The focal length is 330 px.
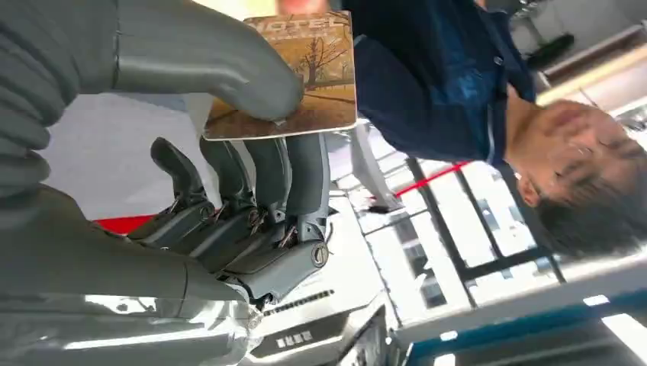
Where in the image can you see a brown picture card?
(305, 72)

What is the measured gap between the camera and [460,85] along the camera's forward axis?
52.5cm

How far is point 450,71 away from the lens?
52.0 cm

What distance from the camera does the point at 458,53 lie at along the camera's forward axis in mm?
518
